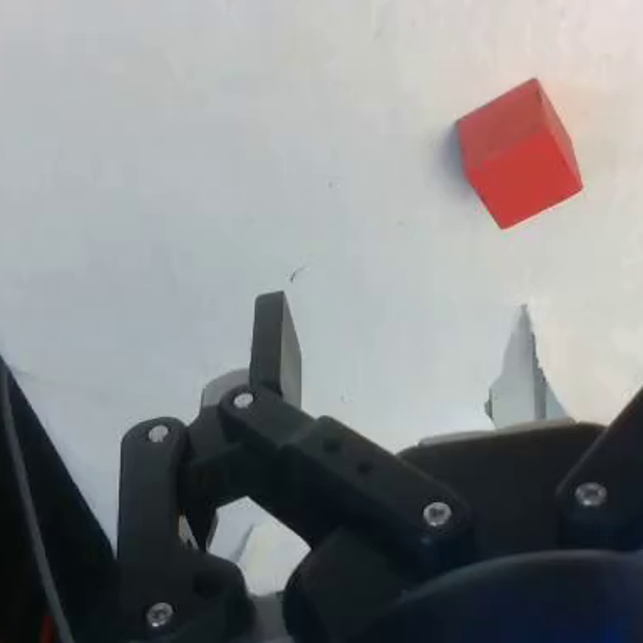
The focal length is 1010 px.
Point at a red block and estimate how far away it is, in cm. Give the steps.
Pixel: (519, 153)
Opposite edges: (487, 104), (545, 209)
Span in pixels = sqrt((545 - 487)**2 + (209 - 104)**2) = 120 px
Actual span ~ 6.7 cm
Depth = focal length * actual span / span in pixels = 1010 * 6.7 / 120 = 56.4 cm
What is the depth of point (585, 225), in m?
0.634
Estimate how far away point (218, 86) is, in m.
0.567
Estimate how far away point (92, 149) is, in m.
0.601
